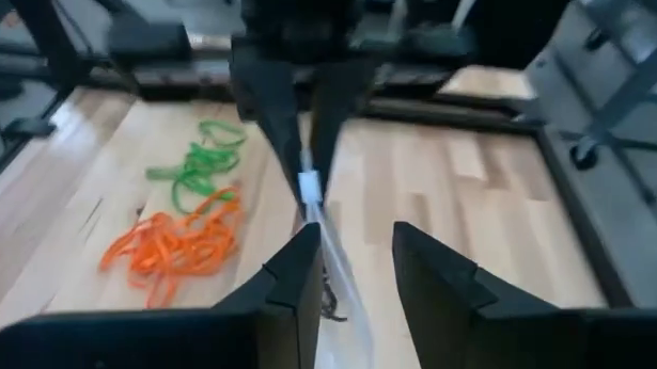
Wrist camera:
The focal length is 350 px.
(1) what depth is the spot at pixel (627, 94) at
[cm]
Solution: Maybe 127.5 cm.
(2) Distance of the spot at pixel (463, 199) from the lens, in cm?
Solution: 45.8 cm, roughly.
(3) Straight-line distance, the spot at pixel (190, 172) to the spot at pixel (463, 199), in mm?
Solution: Roughly 355 mm in a straight line.
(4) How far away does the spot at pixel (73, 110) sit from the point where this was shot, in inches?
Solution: Maybe 19.7 in.
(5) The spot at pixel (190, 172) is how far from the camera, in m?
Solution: Estimated at 0.443 m.
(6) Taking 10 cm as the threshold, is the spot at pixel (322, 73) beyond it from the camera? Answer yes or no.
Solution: Yes.
